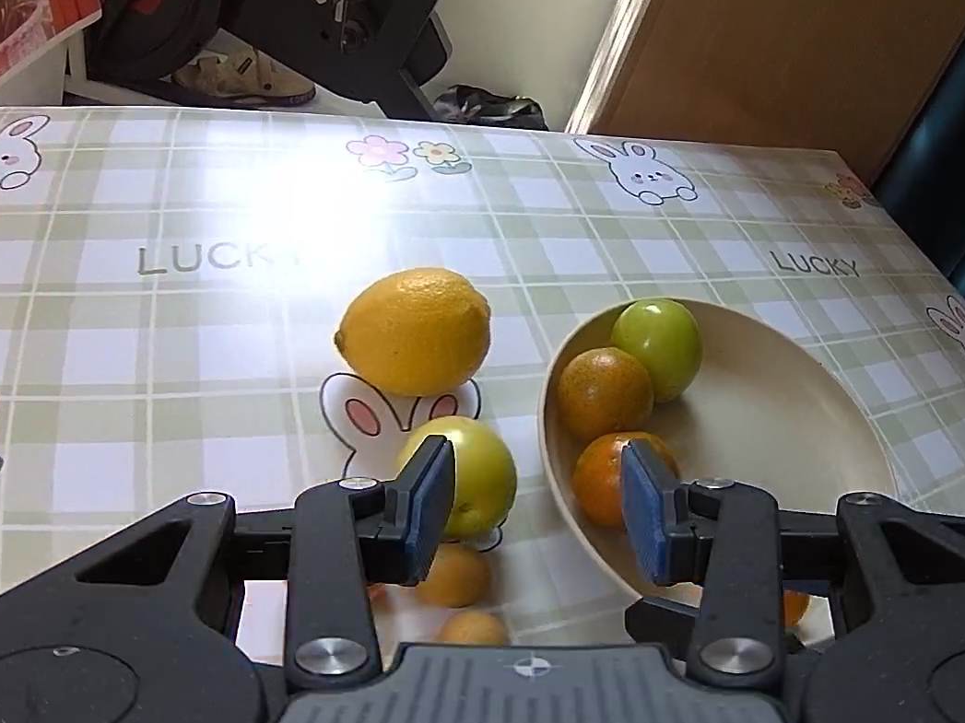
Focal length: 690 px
1. Which of the image's two halves, left or right, should you print if you want the part of the beige plate at (765, 418) out of the print?
Left.
2. If the image were flipped so that up becomes down, which side of the lemon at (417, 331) would the green fruit at (657, 331) be on, left or right?
Right.
3. To grab the green fruit at (657, 331) from the side while staying clear of the lemon, approach from its right or left side, camera's view?
Right.
4. If you covered the right half of this photo with your hand, would most of the beige plate at (765, 418) still be visible?
No.
